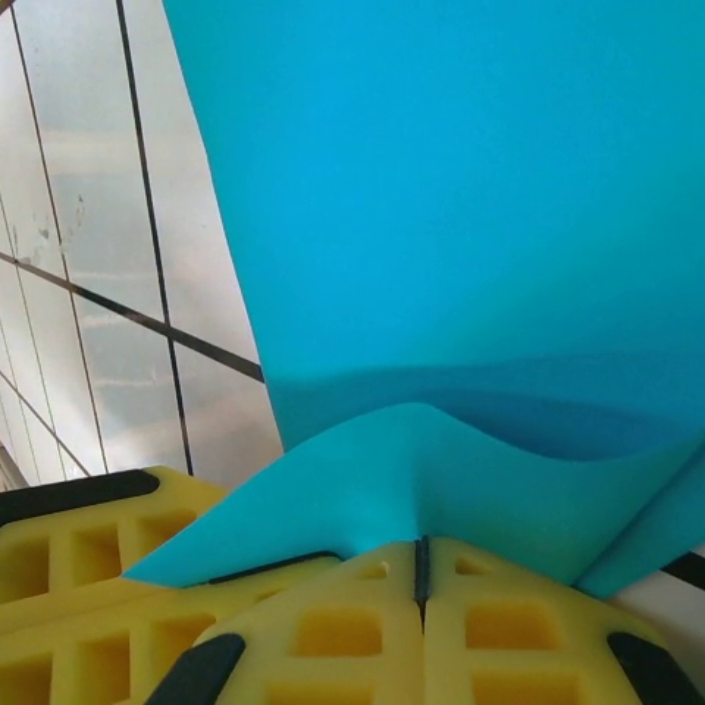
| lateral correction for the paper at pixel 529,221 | right |
